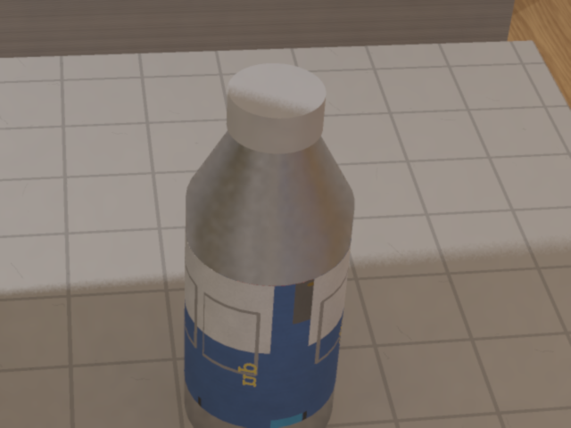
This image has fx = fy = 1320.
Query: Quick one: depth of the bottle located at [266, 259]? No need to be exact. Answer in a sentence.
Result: The bottle located at [266, 259] sits about 41 cm away.
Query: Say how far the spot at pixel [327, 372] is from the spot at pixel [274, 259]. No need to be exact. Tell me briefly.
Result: 7 cm or so.
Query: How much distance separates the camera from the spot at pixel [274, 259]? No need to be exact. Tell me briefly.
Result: Estimated at 41 cm.
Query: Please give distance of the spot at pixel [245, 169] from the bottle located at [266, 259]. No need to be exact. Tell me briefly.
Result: 3 cm or so.
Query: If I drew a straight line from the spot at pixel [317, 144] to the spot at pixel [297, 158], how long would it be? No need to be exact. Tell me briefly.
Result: Estimated: 1 cm.
